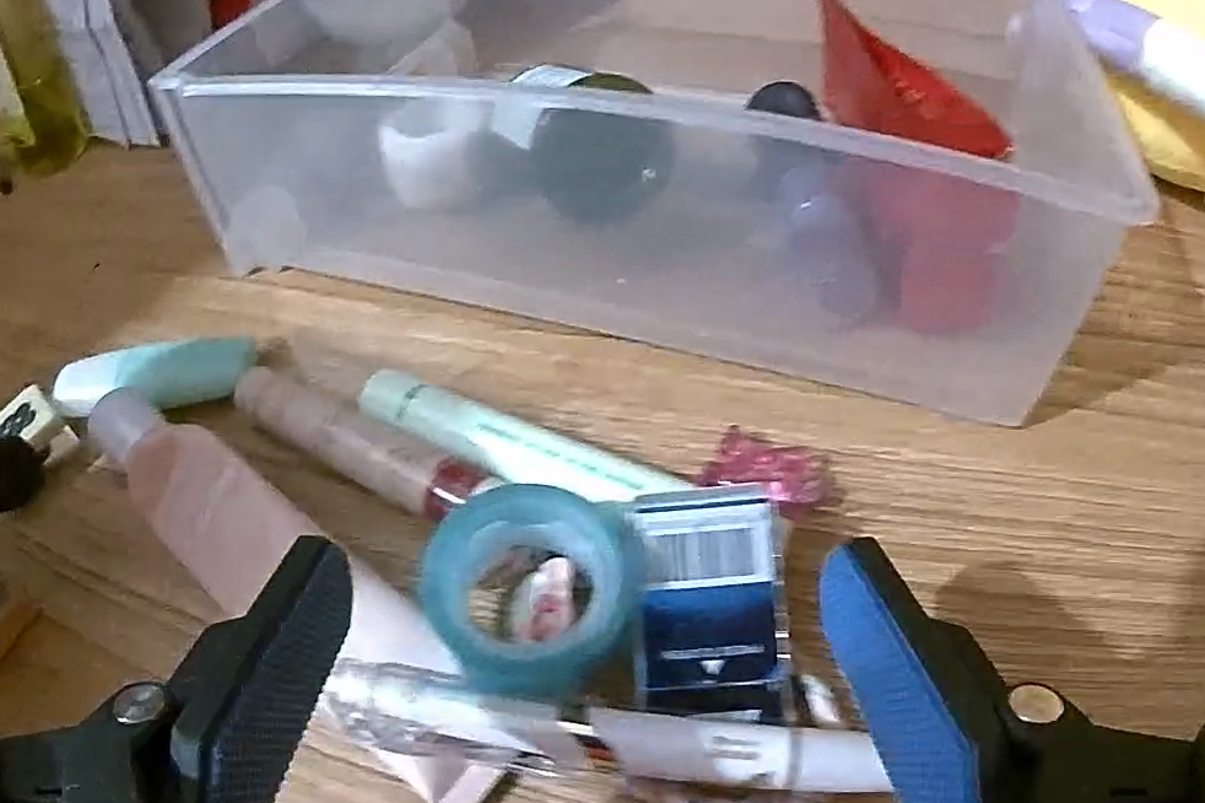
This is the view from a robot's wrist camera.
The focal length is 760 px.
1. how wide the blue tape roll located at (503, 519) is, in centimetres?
Probably around 4.1 cm.
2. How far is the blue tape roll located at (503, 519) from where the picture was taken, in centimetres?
Depth: 14.1 cm.
